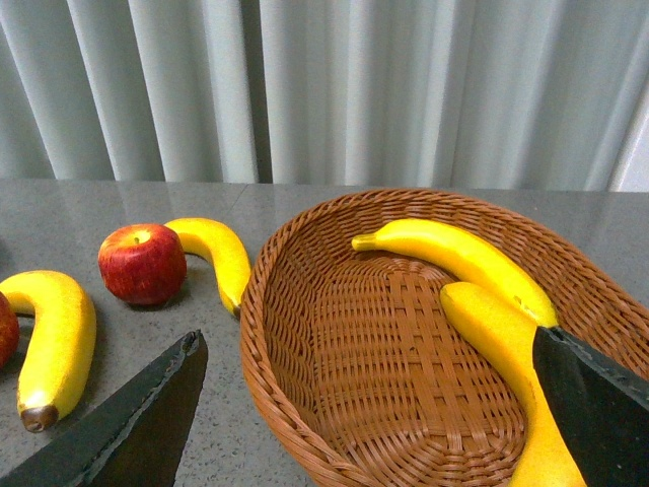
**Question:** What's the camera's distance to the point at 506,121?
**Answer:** 0.602 m, roughly.

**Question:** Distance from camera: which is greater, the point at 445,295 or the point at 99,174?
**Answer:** The point at 99,174 sits farther back.

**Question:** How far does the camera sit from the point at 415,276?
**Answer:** I'd say 0.386 m.

